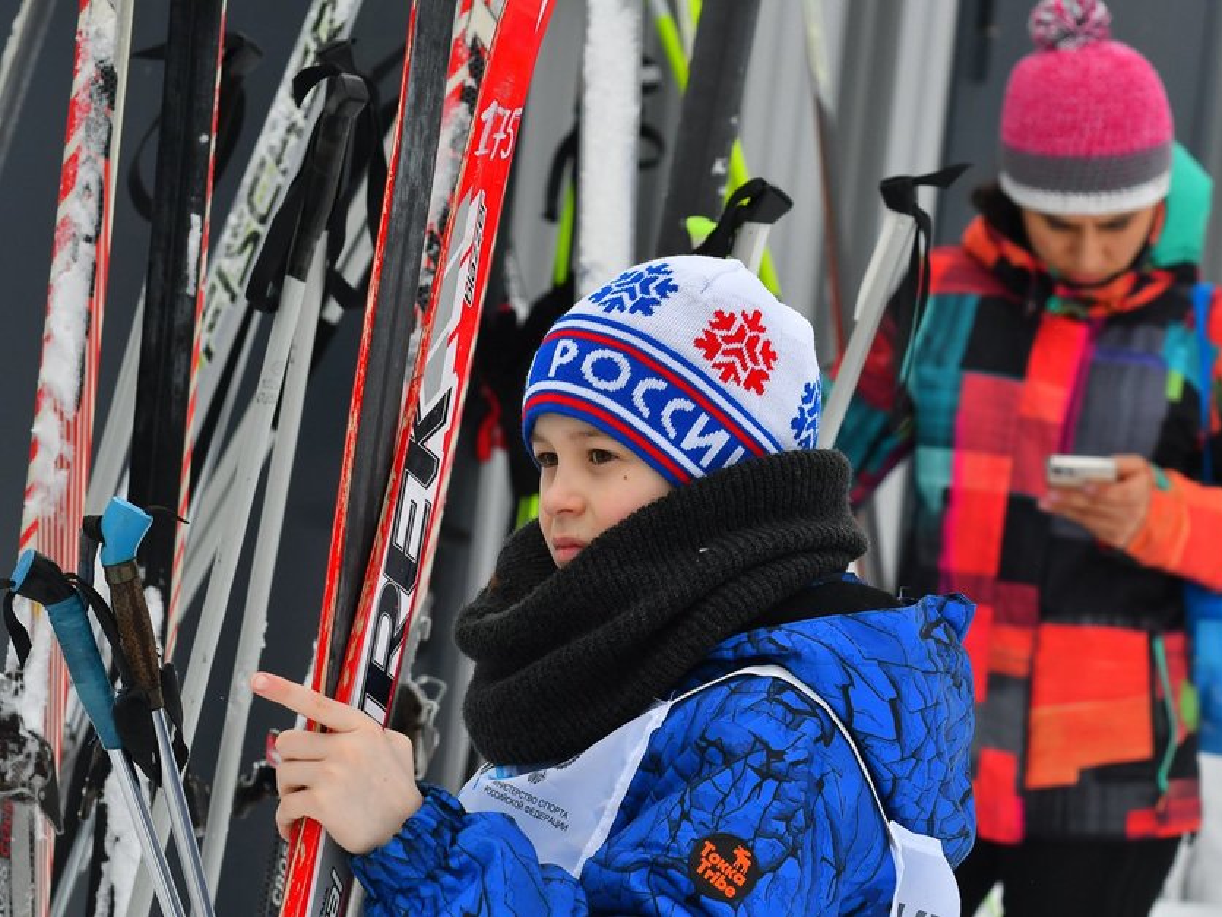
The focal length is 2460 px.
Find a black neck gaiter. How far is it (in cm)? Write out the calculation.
Location: (645, 600)
Opposite edges: (464, 711), (847, 477)
Apparent size = sqrt((847 - 464)^2 + (711 - 477)^2) = 449 px
Real size ≈ 29.6 cm
Depth = focal length * real size / apparent size = 2460 * 29.6 / 449 = 162.2 cm
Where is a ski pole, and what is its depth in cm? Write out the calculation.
Location: (290, 424)
Opposite edges: (208, 875), (342, 79)
Apparent size = sqrt((342 - 208)^2 + (875 - 79)^2) = 807 px
Real size ≈ 68.8 cm
Depth = focal length * real size / apparent size = 2460 * 68.8 / 807 = 209.7 cm
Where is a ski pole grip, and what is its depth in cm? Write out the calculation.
Location: (325, 167)
Opposite edges: (295, 278), (350, 73)
Apparent size = sqrt((350 - 295)^2 + (278 - 73)^2) = 212 px
Real size ≈ 17.5 cm
Depth = focal length * real size / apparent size = 2460 * 17.5 / 212 = 203.1 cm
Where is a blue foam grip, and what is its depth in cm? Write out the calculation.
Location: (85, 666)
Opposite edges: (63, 600), (114, 748)
Apparent size = sqrt((114 - 63)^2 + (748 - 600)^2) = 157 px
Real size ≈ 10.1 cm
Depth = focal length * real size / apparent size = 2460 * 10.1 / 157 = 158.3 cm
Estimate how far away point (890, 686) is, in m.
1.61
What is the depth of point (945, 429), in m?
2.67
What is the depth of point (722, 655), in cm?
160.0
